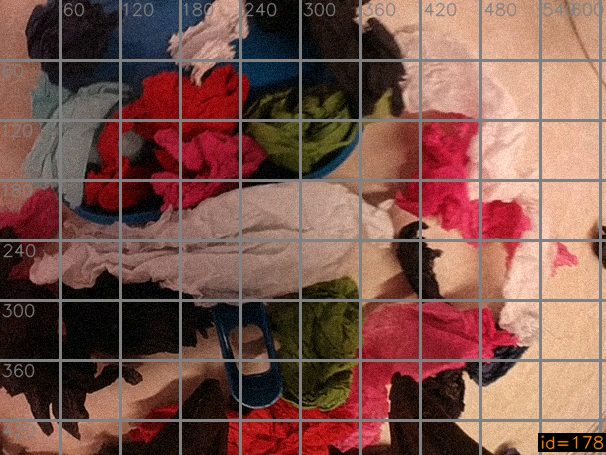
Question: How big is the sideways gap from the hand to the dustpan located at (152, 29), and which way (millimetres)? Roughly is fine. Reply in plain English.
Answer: Should be 63 mm to the left.

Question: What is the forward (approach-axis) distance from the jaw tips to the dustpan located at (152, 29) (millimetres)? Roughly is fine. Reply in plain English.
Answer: About 74 mm.

